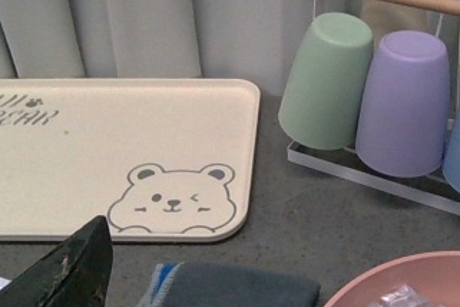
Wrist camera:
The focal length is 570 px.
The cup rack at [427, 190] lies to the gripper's right.
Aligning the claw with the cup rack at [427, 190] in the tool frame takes 12.0 cm right and 26.1 cm down.
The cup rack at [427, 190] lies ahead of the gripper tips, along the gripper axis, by 33.8 cm.
